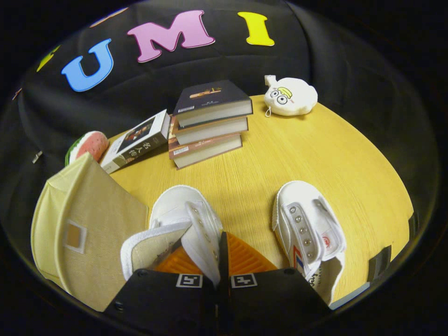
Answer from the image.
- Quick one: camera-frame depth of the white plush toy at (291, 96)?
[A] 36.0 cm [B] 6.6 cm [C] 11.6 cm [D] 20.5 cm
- A
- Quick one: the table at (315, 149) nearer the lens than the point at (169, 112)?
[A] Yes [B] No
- A
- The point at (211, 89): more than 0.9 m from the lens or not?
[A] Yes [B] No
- B
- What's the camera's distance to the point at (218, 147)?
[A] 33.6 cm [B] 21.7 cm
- A
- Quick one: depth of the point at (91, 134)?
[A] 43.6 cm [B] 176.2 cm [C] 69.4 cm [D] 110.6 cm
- A
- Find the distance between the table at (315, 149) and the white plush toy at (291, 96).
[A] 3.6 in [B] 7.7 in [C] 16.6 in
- B
